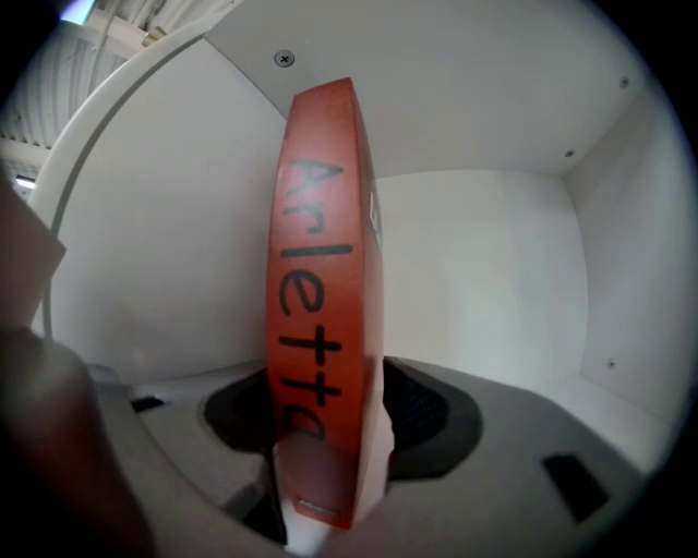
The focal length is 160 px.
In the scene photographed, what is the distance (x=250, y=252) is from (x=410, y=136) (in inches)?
7.70

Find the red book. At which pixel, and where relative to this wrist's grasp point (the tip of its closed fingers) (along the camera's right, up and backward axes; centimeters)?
[322,252], offset (-0.2, 6.3, 4.6)

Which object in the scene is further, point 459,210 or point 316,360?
point 459,210

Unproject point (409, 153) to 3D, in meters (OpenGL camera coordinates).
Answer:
(0.077, 0.152, -0.163)

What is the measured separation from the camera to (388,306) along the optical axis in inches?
7.73

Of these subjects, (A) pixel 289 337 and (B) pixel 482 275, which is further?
(B) pixel 482 275

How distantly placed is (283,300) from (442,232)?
19.6 centimetres

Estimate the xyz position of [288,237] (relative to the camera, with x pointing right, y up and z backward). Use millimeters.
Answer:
(-23, 17, -63)

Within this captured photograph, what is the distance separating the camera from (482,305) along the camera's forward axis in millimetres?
159

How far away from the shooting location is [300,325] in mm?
61

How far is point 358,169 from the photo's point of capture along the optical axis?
0.062 metres

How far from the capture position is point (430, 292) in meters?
0.181

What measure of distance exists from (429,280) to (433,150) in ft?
0.520

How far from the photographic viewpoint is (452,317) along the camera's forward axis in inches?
6.71

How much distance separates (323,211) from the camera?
6.2cm

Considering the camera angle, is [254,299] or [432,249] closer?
[254,299]

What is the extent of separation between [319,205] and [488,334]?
222mm

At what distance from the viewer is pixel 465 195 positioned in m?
0.171
